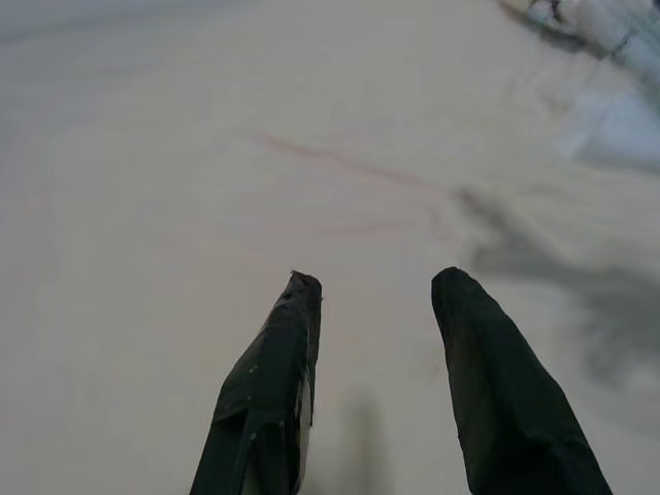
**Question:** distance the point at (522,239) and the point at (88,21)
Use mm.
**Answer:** Roughly 938 mm.

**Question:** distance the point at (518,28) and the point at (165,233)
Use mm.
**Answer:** Roughly 513 mm.

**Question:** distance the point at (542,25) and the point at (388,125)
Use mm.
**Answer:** Roughly 264 mm.

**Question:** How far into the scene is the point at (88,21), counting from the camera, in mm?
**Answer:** 849 mm, roughly.

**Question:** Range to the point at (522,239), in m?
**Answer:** 0.341 m or so.

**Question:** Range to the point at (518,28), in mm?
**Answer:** Its depth is about 554 mm.

